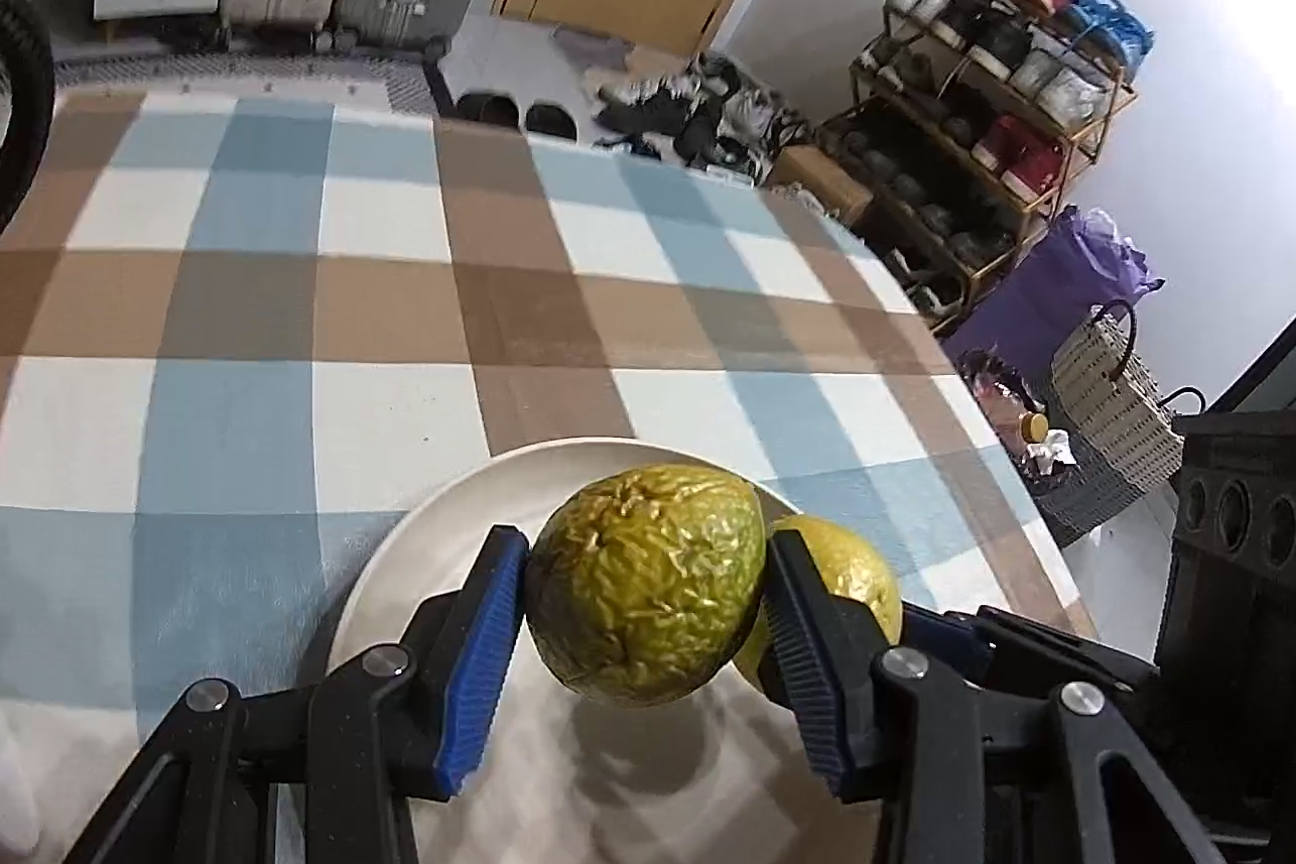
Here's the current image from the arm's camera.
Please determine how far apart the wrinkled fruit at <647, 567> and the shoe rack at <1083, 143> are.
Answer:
165 cm
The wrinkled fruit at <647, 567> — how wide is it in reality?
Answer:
4 cm
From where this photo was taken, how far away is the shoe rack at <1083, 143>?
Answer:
117 cm
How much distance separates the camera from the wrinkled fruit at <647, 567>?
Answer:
10 cm
